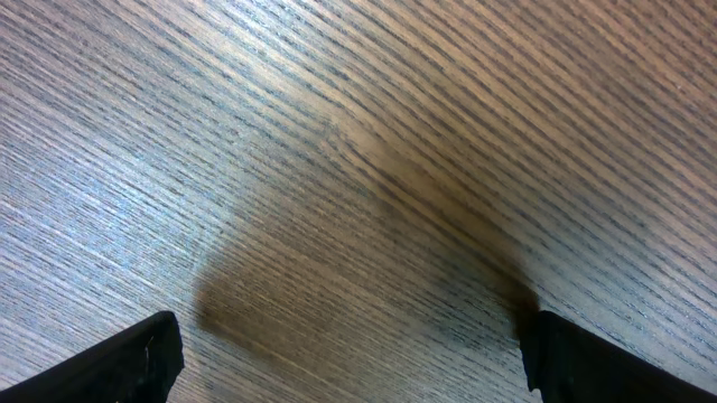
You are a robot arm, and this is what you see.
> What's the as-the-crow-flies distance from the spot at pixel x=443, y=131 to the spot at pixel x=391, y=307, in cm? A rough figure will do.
5 centimetres
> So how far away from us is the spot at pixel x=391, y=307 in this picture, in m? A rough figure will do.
0.10 metres
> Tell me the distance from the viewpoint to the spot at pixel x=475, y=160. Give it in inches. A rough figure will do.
4 inches
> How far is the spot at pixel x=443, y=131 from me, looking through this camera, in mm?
88 millimetres
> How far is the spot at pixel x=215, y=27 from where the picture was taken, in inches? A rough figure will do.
3 inches
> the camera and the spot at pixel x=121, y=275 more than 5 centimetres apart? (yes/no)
yes
